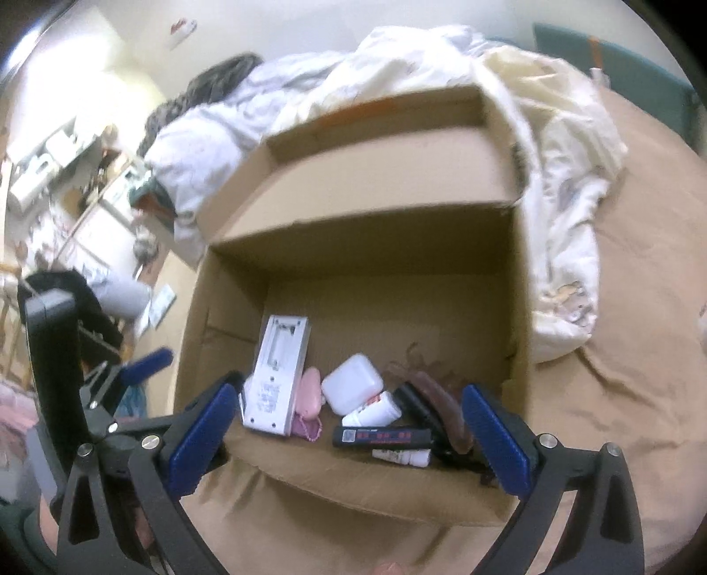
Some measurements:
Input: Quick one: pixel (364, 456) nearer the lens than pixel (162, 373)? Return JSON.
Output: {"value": true}
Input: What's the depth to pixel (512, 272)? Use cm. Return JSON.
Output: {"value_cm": 16.3}
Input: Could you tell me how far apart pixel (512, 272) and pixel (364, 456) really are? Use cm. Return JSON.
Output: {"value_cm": 19.0}
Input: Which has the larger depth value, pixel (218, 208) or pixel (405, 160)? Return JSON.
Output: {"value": "pixel (218, 208)"}
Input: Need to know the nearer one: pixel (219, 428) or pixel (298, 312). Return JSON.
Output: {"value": "pixel (219, 428)"}
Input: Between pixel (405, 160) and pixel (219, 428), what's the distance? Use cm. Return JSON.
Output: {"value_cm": 23.1}
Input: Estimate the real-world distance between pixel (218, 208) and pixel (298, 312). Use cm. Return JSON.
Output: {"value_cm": 15.2}
